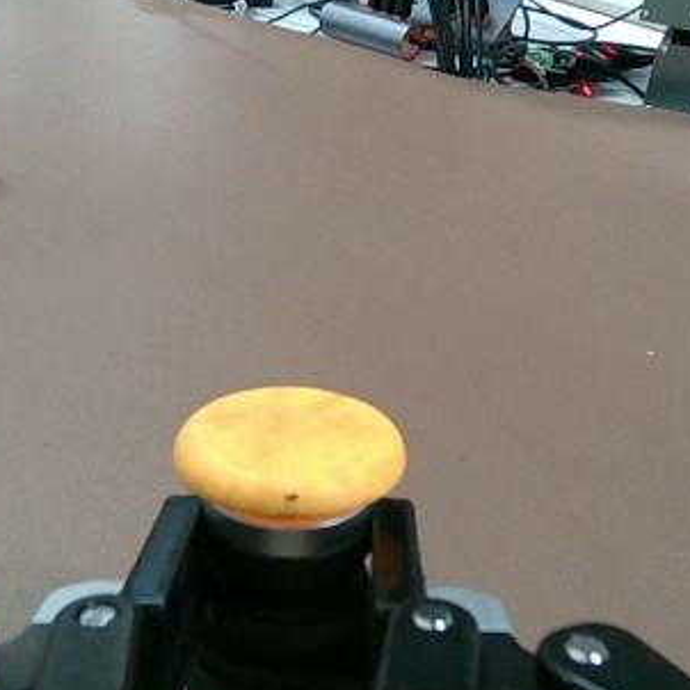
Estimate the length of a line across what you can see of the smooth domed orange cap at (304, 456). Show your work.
Physical size ~ 3.9 cm
Edge pixels: (174, 456), (405, 456)
Size in the image = 405 - 174 = 231 px
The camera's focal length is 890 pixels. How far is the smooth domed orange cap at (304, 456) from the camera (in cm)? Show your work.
Depth = focal length * physical size / size in the image = 890 * 3.9 / 231 = 15.0 cm
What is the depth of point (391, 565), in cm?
13.7
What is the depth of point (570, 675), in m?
0.11
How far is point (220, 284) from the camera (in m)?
0.35
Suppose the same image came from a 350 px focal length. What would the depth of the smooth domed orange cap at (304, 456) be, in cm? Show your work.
Depth = focal length * physical size / size in the image = 350 * 3.9 / 231 = 5.9 cm
